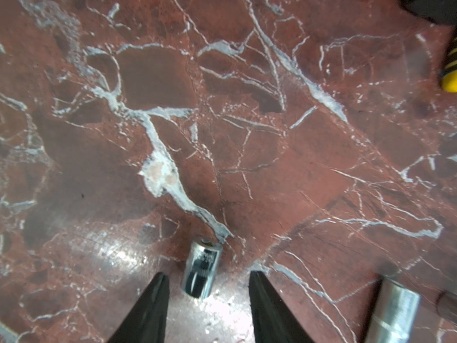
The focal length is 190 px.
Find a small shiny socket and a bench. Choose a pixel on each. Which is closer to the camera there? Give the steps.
Small shiny socket: pixel (202, 269), depth: about 10.2 cm
Bench: pixel (320, 142), depth: about 12.3 cm
Compare the depths: 10.2 < 12.3
Closer to the camera: small shiny socket
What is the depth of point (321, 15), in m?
0.123
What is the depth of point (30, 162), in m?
0.107
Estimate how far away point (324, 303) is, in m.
0.123
